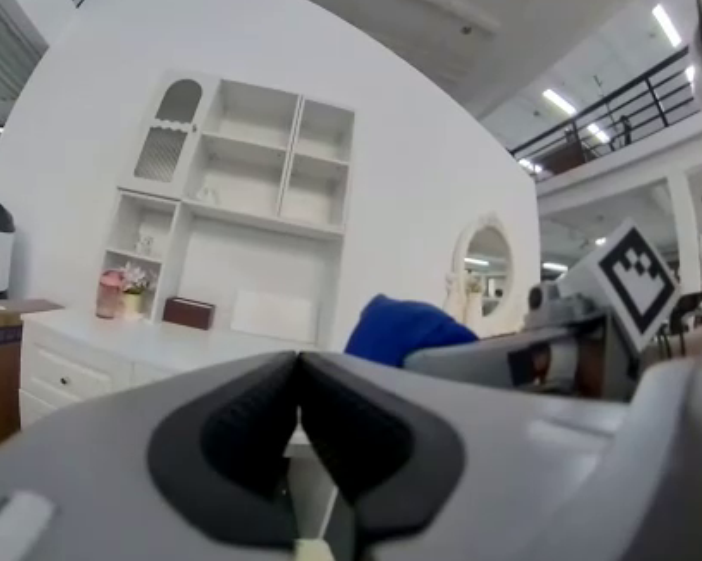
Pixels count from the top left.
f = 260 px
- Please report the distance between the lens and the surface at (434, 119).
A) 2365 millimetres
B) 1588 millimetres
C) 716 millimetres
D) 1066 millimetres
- B
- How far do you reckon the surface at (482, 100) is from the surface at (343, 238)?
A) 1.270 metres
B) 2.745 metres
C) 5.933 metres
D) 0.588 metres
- C
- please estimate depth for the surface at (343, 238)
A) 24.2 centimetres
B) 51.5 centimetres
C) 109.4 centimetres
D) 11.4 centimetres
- C
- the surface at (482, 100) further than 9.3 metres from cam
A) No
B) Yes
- A
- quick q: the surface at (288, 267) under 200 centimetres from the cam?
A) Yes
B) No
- A
